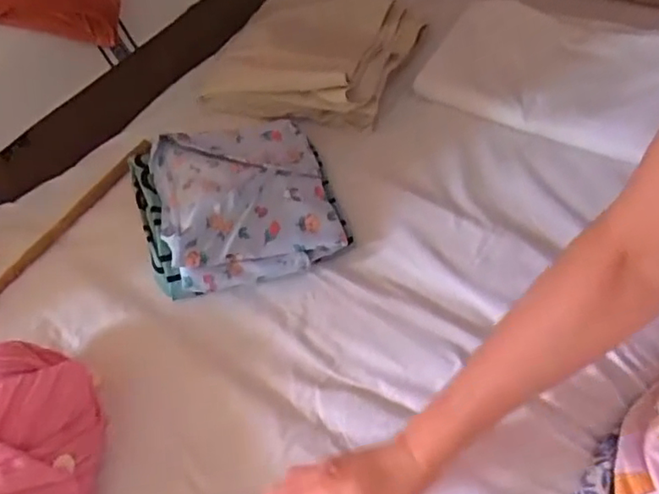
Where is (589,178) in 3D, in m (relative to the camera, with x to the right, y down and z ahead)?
(0.305, -0.082, 0.689)

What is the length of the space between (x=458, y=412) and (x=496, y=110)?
47.4 cm

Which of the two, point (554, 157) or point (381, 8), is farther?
point (381, 8)

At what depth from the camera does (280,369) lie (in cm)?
60.1

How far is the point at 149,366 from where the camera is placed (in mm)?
598

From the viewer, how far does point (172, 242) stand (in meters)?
0.616

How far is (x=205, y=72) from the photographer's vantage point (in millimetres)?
791

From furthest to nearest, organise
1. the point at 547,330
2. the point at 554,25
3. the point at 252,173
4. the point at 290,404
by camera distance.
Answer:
the point at 554,25 → the point at 252,173 → the point at 290,404 → the point at 547,330

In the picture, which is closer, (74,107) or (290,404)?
(290,404)

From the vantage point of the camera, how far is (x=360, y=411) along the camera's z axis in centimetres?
56.9

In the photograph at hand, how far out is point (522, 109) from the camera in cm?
77.9

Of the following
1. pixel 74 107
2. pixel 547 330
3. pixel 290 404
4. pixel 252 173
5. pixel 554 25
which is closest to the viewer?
pixel 547 330

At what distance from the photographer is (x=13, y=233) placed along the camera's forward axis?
0.683 metres

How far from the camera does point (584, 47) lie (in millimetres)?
782

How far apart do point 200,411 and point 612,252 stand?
39.3 centimetres

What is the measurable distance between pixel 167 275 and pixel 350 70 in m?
0.365

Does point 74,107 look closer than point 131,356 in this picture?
No

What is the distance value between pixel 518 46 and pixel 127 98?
571 millimetres

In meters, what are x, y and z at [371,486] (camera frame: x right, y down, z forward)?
(0.031, 0.181, 0.459)

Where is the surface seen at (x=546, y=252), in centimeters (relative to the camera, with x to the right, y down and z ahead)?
(23.7, 0.5, 64.6)

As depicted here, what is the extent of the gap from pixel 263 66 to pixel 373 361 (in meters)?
0.420

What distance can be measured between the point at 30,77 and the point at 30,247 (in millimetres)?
224

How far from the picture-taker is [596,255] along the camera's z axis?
43.4 cm
